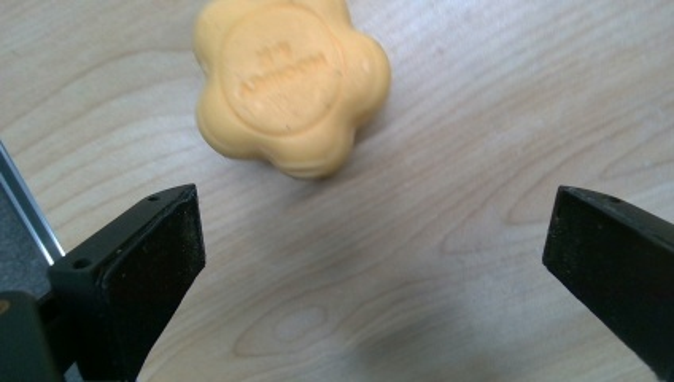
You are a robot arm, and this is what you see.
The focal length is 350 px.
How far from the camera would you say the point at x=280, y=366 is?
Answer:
14.8 cm
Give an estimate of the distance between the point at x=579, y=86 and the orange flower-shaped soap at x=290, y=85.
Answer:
10.9 cm
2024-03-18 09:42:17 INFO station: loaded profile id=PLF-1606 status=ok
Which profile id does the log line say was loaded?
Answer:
The log line says profile PLF-1606 was loaded.
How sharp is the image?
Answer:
The image is somewhat soft and grainy rather than crisp.
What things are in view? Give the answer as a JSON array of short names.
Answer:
["yellow-orange flower-shaped object", "wood-grain surface", "black gripper fingers"]
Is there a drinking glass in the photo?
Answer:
No, there is no drinking glass in view.
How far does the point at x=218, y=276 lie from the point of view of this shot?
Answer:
14.6 cm
